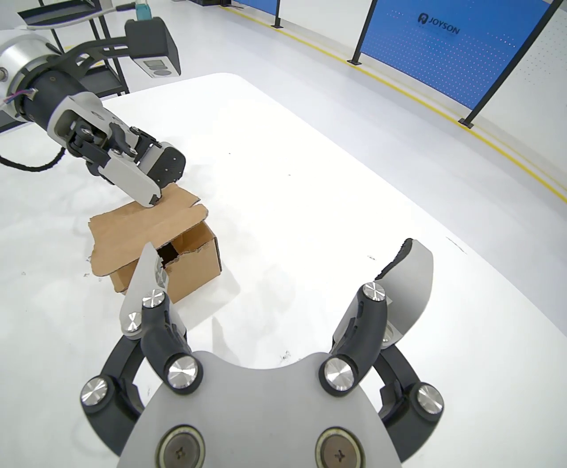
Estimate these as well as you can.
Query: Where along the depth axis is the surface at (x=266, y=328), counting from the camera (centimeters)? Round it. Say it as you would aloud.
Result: twenty-three centimetres
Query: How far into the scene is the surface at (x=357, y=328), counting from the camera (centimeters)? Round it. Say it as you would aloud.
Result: seven centimetres
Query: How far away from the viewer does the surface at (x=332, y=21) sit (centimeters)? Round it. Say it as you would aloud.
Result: two hundred thirty-one centimetres
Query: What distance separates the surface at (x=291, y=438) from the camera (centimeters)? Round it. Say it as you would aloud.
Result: five centimetres
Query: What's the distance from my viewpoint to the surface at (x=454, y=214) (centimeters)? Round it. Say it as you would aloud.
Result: one hundred twenty-eight centimetres
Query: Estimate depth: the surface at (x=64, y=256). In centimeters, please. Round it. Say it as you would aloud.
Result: twenty-five centimetres
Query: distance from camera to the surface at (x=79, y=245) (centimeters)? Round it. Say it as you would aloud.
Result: twenty-six centimetres
